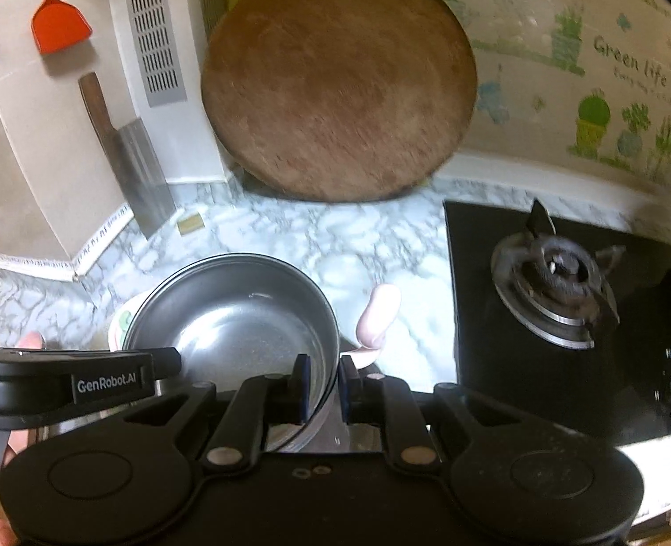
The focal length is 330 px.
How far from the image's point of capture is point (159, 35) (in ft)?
1.150

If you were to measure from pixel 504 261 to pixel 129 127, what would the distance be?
580 millimetres

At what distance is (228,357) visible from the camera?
18.4cm

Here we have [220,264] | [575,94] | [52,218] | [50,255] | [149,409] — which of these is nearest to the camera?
[149,409]

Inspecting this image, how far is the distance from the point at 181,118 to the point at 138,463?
1.797 ft

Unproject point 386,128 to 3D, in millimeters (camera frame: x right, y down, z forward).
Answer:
(74, -207, 437)

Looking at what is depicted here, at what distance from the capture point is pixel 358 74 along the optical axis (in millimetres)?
379

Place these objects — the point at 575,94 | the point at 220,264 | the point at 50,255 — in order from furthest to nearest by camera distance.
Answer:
the point at 575,94
the point at 50,255
the point at 220,264

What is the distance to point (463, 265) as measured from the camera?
422 mm

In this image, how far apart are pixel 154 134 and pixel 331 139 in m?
0.315

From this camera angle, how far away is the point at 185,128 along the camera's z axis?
470 mm

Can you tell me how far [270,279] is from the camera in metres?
0.184

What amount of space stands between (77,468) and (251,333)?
0.495ft

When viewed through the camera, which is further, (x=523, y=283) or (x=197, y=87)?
(x=197, y=87)

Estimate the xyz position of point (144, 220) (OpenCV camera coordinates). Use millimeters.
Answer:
(-330, -94, 497)

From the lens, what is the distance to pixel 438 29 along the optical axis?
317mm

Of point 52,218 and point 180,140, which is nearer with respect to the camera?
point 52,218

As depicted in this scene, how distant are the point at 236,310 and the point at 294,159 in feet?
1.158

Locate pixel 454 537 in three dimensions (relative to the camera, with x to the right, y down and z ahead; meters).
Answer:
(0.019, 0.039, 0.035)

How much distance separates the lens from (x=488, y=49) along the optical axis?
41.7 centimetres

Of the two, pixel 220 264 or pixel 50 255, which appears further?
pixel 50 255

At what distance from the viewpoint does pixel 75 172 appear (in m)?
0.349

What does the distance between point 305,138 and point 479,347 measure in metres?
0.368
